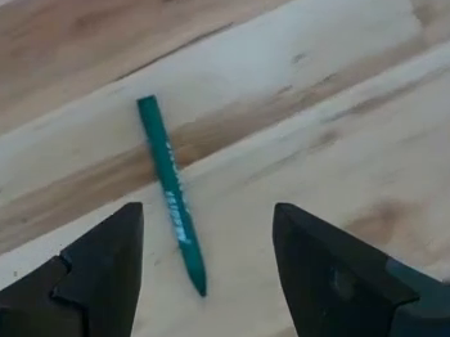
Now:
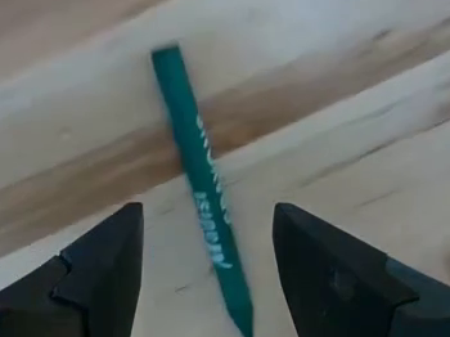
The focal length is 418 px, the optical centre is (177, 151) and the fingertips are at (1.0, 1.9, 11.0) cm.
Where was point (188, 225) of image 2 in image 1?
[161, 215]
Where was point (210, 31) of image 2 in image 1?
[174, 87]
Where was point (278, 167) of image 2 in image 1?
[219, 175]
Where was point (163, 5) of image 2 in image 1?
[144, 70]
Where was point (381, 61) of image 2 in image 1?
[283, 106]
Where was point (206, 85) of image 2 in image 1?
[172, 121]
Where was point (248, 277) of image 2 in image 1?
[203, 250]
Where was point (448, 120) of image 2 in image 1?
[330, 143]
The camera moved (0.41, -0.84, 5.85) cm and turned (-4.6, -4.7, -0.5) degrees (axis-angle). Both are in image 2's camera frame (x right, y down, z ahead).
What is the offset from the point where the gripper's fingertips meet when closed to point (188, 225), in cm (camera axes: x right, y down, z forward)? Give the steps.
Same point in image 1: (161, 215)
Lens distortion: small
Corrected for the turn = (161, 215) rotated by (4.6, 4.7, 0.5) degrees = (195, 181)
Parallax in y = 181 − 225 = -44 px
Pixels from centre = 181 − 151 = 30 px
Depth = (focal length × move down − pixels from centre × move ahead) / parallax = (418 × (-0.84) − 30 × 5.85) / (-44) = (-351.12 − 175.5) / (-44) = -526.62 / (-44) = 12.0 cm
Right of the camera = (x − centre x) × depth / focal length = (188 − 177) × 12.0 / 418 = 0.3 cm
Down from the camera = (y − centre y) × depth / focal length = (225 − 151) × 12.0 / 418 = 2.1 cm
Offset = (right, down, depth) − fingertips = (0.3, 2.1, 12.0) − (1.0, 1.9, 11.0) = (-0.7, 0.2, 1.0) cm
Between the fingers? maybe
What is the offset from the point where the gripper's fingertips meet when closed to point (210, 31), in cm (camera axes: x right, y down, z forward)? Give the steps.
Same point in image 1: (174, 87)
Lens distortion: small
Corrected for the turn = (174, 87) rotated by (4.6, 4.7, 0.5) degrees = (209, 52)
Parallax in y = 52 − 31 = 21 px
Pixels from centre = 52 − 151 = -99 px
Depth = (focal length × move down − pixels from centre × move ahead) / parallax = (418 × (-0.84) − (-99) × 5.85) / 21 = (-351.12 − (-579.15)) / 21 = 228.03 / 21 = 10.9 cm
Right of the camera = (x − centre x) × depth / focal length = (210 − 177) × 10.9 / 418 = 0.9 cm
Down from the camera = (y − centre y) × depth / focal length = (31 − 151) × 10.9 / 418 = -3.1 cm
Offset = (right, down, depth) − fingertips = (0.9, -3.1, 10.9) − (1.0, 1.9, 11.0) = (-0.1, -5.0, -0.1) cm
Between the fingers? no
